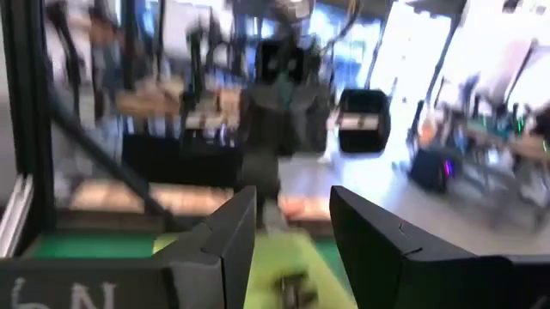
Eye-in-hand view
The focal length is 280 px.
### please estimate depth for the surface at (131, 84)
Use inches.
66.1 inches from the camera.

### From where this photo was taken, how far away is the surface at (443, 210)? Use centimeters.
Somewhere near 289.6 centimeters.

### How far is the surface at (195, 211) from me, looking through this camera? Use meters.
Roughly 0.606 meters.

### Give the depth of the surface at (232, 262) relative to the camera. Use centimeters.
Close to 6.4 centimeters.

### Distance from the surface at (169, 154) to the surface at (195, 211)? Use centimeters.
83.6 centimeters or so.

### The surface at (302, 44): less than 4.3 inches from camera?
No.

